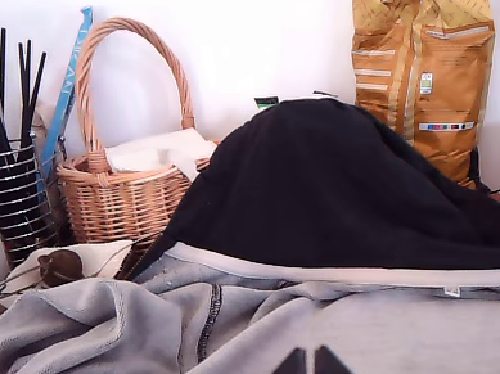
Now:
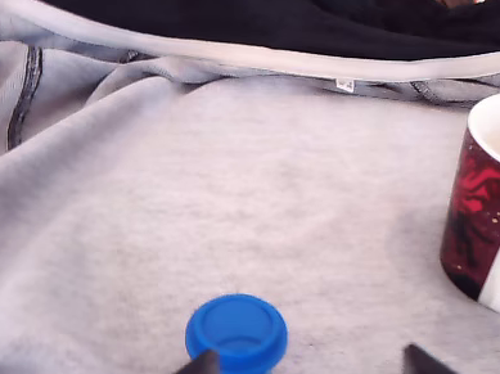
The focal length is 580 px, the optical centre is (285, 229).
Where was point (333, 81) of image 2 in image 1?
[441, 289]
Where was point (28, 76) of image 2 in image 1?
[212, 306]
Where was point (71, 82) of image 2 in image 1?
[240, 308]
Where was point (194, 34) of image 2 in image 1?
[328, 264]
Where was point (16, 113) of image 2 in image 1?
[203, 333]
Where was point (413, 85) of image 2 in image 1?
out of view
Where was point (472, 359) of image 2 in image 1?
out of view
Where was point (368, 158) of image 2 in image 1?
[477, 351]
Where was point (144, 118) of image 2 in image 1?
[293, 330]
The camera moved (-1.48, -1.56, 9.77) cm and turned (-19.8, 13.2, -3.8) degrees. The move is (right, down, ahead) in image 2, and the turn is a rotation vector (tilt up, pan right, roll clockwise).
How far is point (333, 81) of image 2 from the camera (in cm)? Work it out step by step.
In image 1: (441, 289)
Lens distortion: small
Corrected for the turn = (441, 289) rotated by (19.8, -13.2, 3.8) degrees = (307, 92)
Shift in x = 307 − 333 = -26 px
Pixels from centre = 307 − 285 = 22 px
Depth = (focal length × move right − pixels from centre × move ahead) ÷ shift = (580 × (-1.48) − 22 × 9.77) ÷ (-26) = (-858.4 − 214.94) ÷ (-26) = -1073.34 ÷ (-26) = 41.3 cm
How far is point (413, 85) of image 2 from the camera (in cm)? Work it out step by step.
In image 1: out of view, so can't triangulate
Depth ≈ 41.3 cm
